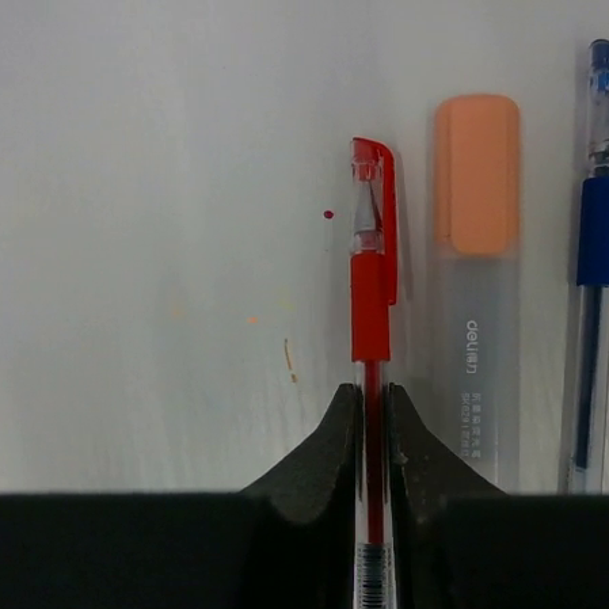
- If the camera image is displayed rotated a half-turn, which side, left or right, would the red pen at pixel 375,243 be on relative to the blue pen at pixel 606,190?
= right
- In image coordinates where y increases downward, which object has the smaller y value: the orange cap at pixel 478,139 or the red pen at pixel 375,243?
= the orange cap
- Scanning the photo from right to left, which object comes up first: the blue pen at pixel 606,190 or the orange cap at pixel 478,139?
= the blue pen
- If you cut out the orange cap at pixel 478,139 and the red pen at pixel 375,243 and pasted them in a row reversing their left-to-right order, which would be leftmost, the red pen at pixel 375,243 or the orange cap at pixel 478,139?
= the orange cap
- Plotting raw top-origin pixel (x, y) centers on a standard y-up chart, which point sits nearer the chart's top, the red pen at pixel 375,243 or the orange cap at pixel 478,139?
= the red pen
